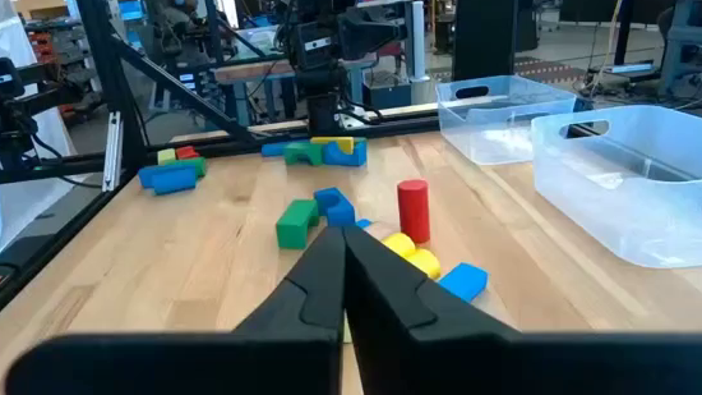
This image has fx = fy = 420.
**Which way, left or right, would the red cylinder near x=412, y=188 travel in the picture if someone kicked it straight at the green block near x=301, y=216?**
left

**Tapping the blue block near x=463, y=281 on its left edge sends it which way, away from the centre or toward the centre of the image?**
away from the centre

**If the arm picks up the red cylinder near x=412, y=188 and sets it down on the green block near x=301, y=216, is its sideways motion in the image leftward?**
yes

